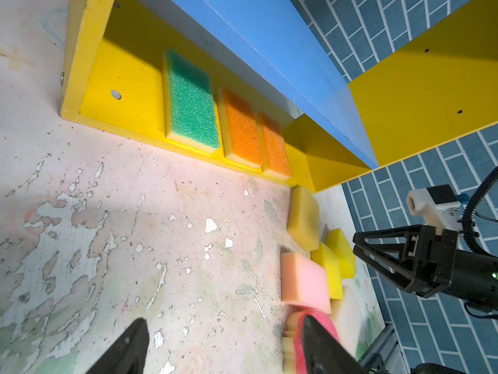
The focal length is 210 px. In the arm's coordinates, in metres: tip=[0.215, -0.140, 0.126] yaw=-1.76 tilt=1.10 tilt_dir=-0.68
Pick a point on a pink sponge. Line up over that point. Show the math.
Pink sponge: at (304, 283)
Where the gripper would land: (120, 320)
Offset right in the image ≈ 0.253 m
Offset up in the image ≈ 0.038 m
Image right, in the arm's axes = (cos(yaw), sin(yaw)) = (cos(-1.76), sin(-1.76)) = (-0.188, -0.982)
Image up, in the arm's axes = (-sin(yaw), cos(yaw)) = (0.982, -0.188)
Move = offset right × image right + offset up × image up = 0.253 × (-0.188, -0.982) + 0.038 × (0.982, -0.188) = (-0.010, -0.256) m
Target = tip + move = (0.215, -0.140) + (-0.010, -0.256) = (0.205, -0.396) m
Length of the move = √((-0.010)² + (-0.256)²) = 0.256 m
Lined up to begin with (within 0.02 m)? 0.256 ≥ 0.02, so no
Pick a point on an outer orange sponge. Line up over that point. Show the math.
Outer orange sponge: at (235, 112)
Where the gripper would land: (120, 320)
Offset right in the image ≈ 0.106 m
Offset up in the image ≈ 0.263 m
Image right, in the arm's axes = (cos(yaw), sin(yaw)) = (cos(-1.76), sin(-1.76)) = (-0.188, -0.982)
Image up, in the arm's axes = (-sin(yaw), cos(yaw)) = (0.982, -0.188)
Move = offset right × image right + offset up × image up = 0.106 × (-0.188, -0.982) + 0.263 × (0.982, -0.188) = (0.238, -0.154) m
Target = tip + move = (0.215, -0.140) + (0.238, -0.154) = (0.453, -0.294) m
Length of the move = √(0.238² + (-0.154)²) = 0.283 m
Lined up to begin with (within 0.02 m)? 0.283 ≥ 0.02, so no
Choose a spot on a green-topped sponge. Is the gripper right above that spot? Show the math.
Green-topped sponge: at (190, 116)
Where the gripper would land: (120, 320)
Offset right in the image ≈ 0.028 m
Offset up in the image ≈ 0.204 m
Image right, in the arm's axes = (cos(yaw), sin(yaw)) = (cos(-1.76), sin(-1.76)) = (-0.188, -0.982)
Image up, in the arm's axes = (-sin(yaw), cos(yaw)) = (0.982, -0.188)
Move = offset right × image right + offset up × image up = 0.028 × (-0.188, -0.982) + 0.204 × (0.982, -0.188) = (0.195, -0.066) m
Target = tip + move = (0.215, -0.140) + (0.195, -0.066) = (0.410, -0.206) m
Length of the move = √(0.195² + (-0.066)²) = 0.206 m
Lined up (within 0.02 m)? 0.206 ≥ 0.02, so no
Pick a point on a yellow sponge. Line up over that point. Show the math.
Yellow sponge: at (322, 256)
Where the gripper would land: (120, 320)
Offset right in the image ≈ 0.348 m
Offset up in the image ≈ 0.091 m
Image right, in the arm's axes = (cos(yaw), sin(yaw)) = (cos(-1.76), sin(-1.76)) = (-0.188, -0.982)
Image up, in the arm's axes = (-sin(yaw), cos(yaw)) = (0.982, -0.188)
Move = offset right × image right + offset up × image up = 0.348 × (-0.188, -0.982) + 0.091 × (0.982, -0.188) = (0.024, -0.359) m
Target = tip + move = (0.215, -0.140) + (0.024, -0.359) = (0.239, -0.499) m
Length of the move = √(0.024² + (-0.359)²) = 0.360 m
Lined up to begin with (within 0.02 m)? 0.360 ≥ 0.02, so no
